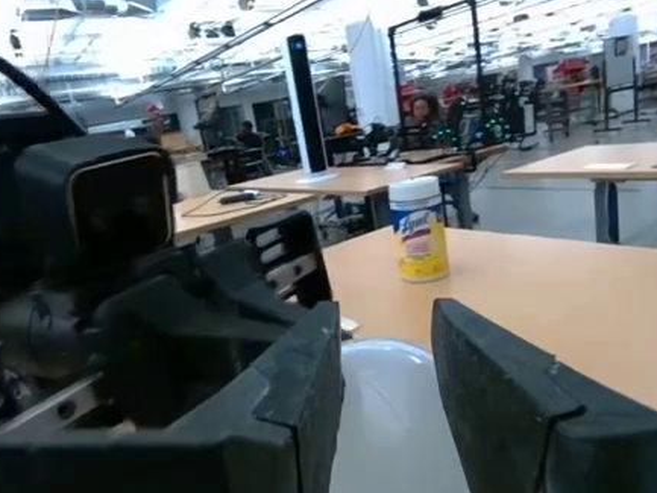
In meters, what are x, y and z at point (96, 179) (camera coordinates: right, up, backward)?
(-0.087, 0.025, -0.186)

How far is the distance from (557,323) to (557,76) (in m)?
5.08

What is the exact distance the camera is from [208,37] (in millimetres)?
5103

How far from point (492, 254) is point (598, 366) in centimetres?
49.7

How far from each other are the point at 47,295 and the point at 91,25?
544.2cm

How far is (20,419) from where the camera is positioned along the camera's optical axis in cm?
15.1

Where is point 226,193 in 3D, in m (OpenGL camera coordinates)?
(-0.547, 0.288, -2.675)

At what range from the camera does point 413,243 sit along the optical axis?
0.98m

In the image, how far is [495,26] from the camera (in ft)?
15.97

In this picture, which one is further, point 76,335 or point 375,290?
point 375,290

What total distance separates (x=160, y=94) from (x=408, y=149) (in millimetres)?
3014

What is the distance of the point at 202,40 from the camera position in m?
5.11

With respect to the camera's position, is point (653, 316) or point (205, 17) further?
point (205, 17)

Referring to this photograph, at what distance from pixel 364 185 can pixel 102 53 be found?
12.240ft

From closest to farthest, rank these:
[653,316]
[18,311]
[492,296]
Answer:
1. [18,311]
2. [653,316]
3. [492,296]

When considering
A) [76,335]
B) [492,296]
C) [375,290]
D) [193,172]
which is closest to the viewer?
[76,335]

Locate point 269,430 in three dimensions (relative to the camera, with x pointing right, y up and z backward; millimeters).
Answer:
(-7, -21, -57)

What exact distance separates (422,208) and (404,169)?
197.9cm

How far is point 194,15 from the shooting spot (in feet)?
16.37

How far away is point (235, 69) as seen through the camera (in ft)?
17.21

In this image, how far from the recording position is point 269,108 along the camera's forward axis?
17.468 ft

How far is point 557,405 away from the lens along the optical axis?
2.39 inches

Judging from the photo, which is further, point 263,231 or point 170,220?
point 263,231
